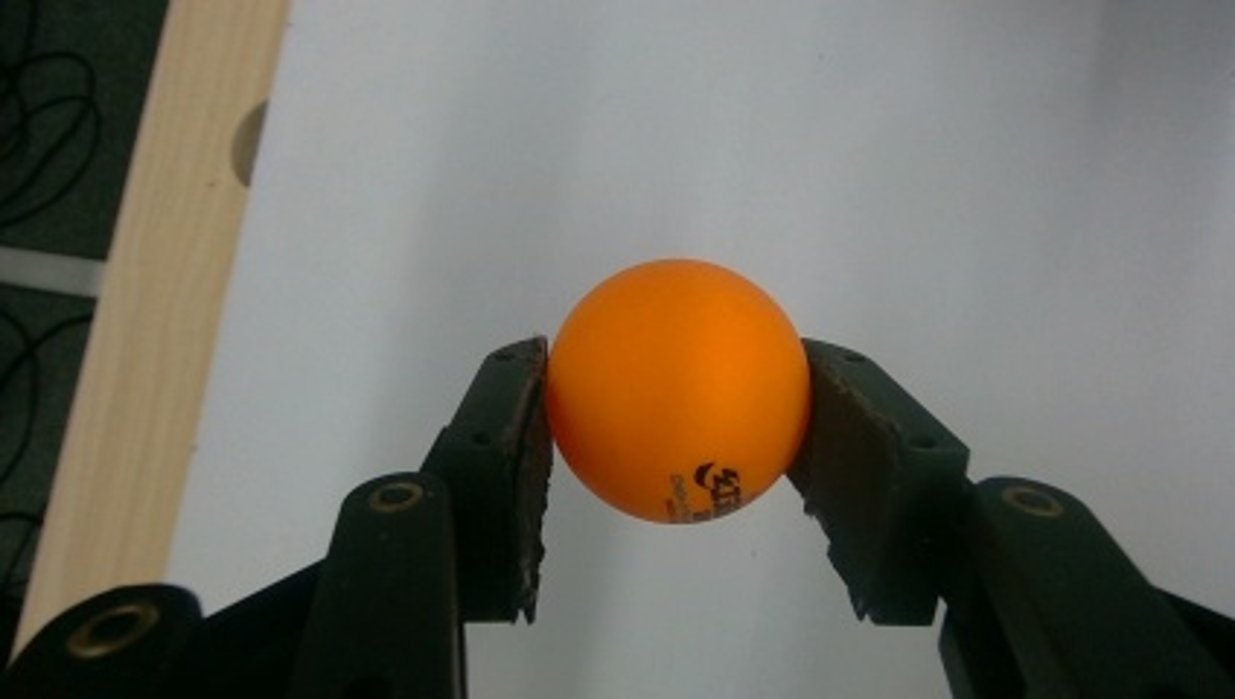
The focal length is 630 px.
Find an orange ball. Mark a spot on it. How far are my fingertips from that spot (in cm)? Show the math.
Where the fingertips would meet: at (671, 391), depth ≈ 11.4 cm
Orange ball: at (680, 377), depth ≈ 7.5 cm
Forward = object depth − fingertip depth = 7.5 − 11.4 = -3.9 cm
Right of the fingertips ≈ -0.2 cm
Down from the fingertips ≈ -0.4 cm
Distance = √(forward² + right² + down²) = √((-3.9)² + (-0.2)² + (-0.4)²) = 3.9 cm
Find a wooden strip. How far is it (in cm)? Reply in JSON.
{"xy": [109, 531], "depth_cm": 30.7}
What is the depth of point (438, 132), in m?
0.275
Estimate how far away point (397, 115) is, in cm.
28.0
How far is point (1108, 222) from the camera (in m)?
0.218
